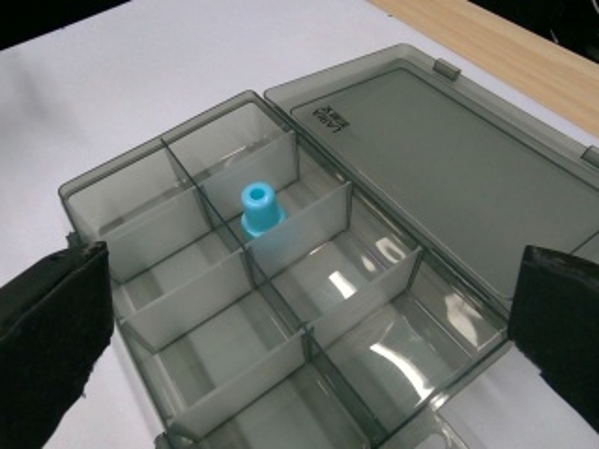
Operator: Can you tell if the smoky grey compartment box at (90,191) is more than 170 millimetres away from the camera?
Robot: Yes.
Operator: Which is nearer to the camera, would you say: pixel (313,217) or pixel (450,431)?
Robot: Pixel (450,431).
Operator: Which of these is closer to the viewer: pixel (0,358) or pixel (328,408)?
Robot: Pixel (0,358).
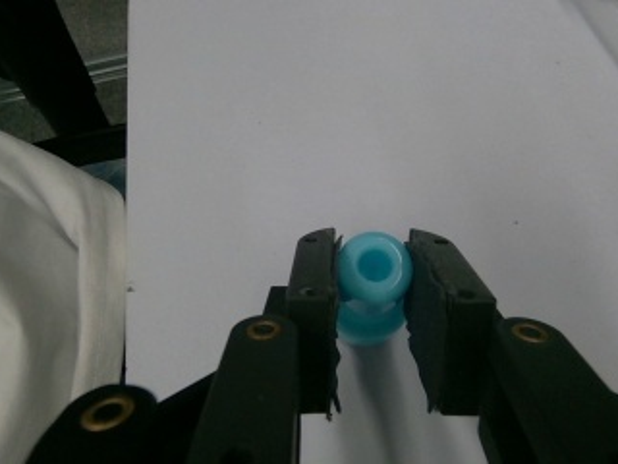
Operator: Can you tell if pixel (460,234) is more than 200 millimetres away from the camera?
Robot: No.
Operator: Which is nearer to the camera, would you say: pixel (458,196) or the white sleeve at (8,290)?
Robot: Pixel (458,196).
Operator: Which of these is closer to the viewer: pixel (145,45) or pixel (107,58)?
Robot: Pixel (145,45).
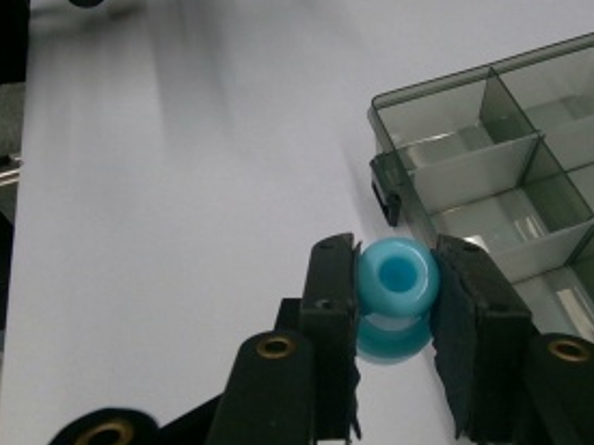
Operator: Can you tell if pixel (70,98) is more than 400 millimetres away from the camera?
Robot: No.
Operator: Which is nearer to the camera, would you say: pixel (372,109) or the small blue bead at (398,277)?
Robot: The small blue bead at (398,277).
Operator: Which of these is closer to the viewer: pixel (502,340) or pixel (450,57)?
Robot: Pixel (502,340).
